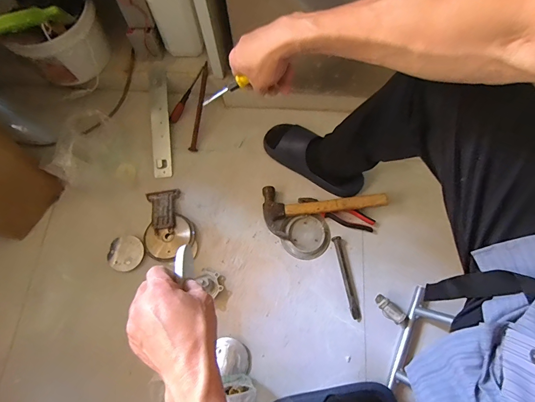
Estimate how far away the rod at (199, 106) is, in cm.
88.7
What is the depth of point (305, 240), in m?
0.79
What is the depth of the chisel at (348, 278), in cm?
76.5
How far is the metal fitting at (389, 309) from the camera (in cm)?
73.1
